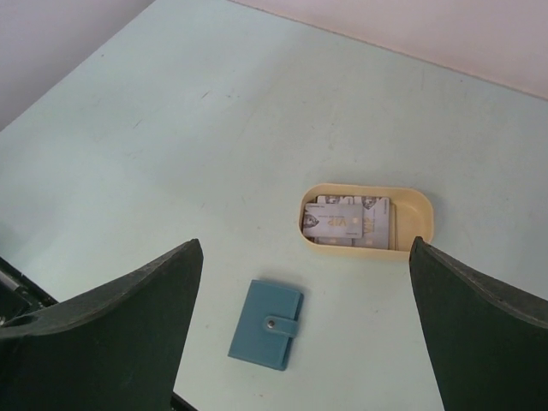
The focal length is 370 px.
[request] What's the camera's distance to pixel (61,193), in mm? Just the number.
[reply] 680
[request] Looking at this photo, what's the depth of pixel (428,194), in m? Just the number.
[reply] 0.557
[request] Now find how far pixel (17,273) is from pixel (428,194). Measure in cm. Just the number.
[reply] 65.4
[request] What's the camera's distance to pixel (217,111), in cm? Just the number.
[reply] 71.3
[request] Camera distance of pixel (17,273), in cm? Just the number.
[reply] 61.2
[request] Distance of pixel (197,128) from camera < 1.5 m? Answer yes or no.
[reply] Yes.
